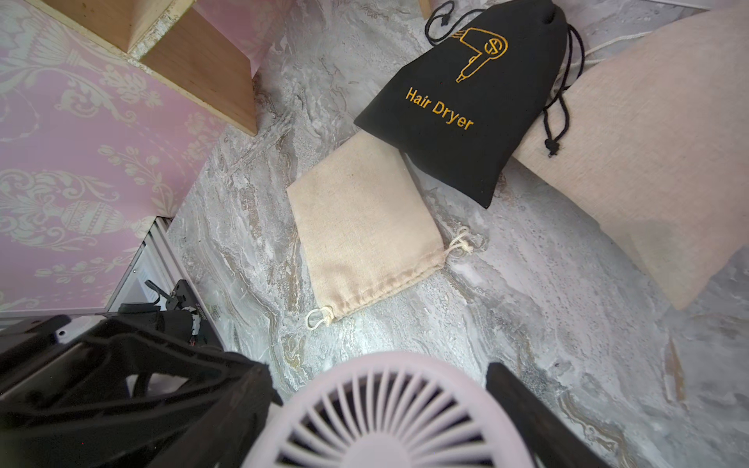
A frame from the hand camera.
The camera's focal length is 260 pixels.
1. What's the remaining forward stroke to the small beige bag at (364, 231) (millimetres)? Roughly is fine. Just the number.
290
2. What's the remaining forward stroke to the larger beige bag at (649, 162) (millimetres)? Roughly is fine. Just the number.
152
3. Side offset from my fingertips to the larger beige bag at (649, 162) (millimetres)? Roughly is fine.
221 right
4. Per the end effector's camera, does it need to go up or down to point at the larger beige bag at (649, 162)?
up
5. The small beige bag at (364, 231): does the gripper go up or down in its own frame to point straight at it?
down
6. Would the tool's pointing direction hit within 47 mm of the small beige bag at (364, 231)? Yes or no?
No
